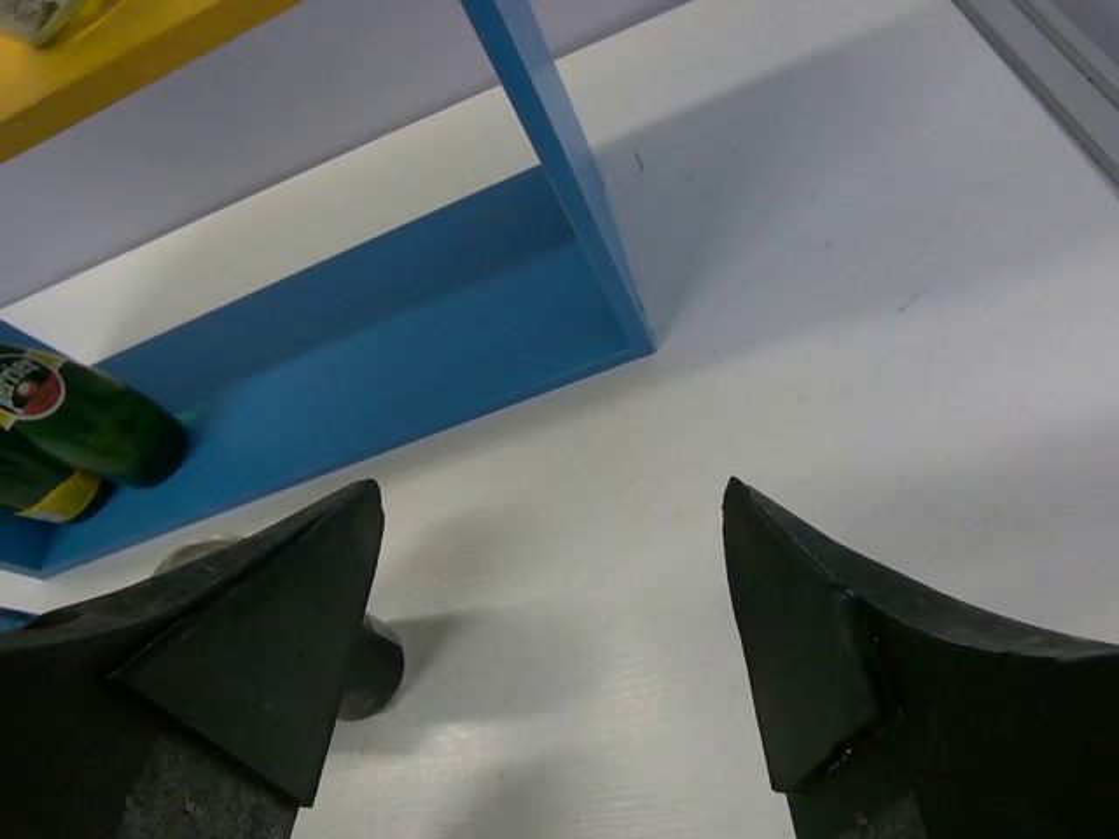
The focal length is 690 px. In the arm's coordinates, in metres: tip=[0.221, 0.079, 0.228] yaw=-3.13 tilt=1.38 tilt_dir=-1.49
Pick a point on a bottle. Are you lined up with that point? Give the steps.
Bottle: pixel (72, 409)
Going straight down, the gripper lands at: (727, 658)
Offset right in the picture: about -0.394 m
Offset up in the picture: about 0.159 m
Picture right, in the arm's axes = (cos(yaw), sin(yaw)) = (cos(-3.13), sin(-3.13)) = (-1.000, -0.012)
Picture up, in the arm's axes = (-sin(yaw), cos(yaw)) = (0.012, -1.000)
Move = offset right * picture right + offset up * picture up = -0.394 * (-1.000, -0.012) + 0.159 * (0.012, -1.000) = (0.396, -0.154) m
New position = tip + move = (0.221, 0.079) + (0.396, -0.154) = (0.617, -0.075) m
Length of the move = sqrt(0.396^2 + (-0.154)^2) = 0.425 m
Lined up (within 0.02 m)? 0.425 >= 0.02, so no
